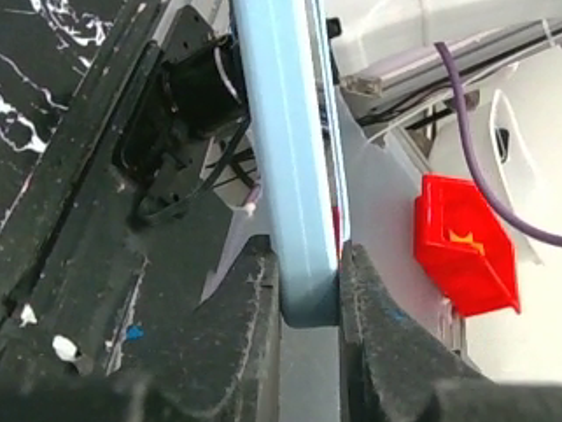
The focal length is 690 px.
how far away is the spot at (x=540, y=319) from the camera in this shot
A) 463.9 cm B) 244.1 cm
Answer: B) 244.1 cm
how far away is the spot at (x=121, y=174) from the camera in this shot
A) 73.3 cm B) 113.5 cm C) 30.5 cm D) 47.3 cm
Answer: D) 47.3 cm
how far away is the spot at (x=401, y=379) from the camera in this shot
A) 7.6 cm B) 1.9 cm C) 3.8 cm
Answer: A) 7.6 cm
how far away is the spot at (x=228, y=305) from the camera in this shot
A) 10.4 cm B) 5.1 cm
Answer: A) 10.4 cm
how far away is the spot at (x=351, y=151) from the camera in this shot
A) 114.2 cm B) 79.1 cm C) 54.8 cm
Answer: B) 79.1 cm
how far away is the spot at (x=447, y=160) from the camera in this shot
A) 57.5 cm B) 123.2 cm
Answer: B) 123.2 cm
